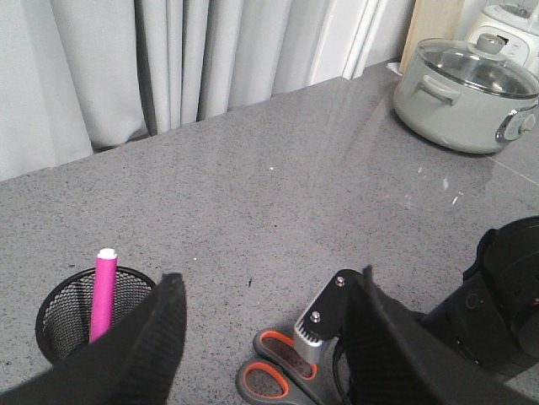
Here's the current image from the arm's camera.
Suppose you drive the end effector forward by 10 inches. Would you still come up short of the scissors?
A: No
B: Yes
A
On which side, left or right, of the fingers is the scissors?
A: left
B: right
B
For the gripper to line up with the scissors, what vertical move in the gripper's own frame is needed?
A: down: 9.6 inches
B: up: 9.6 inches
A
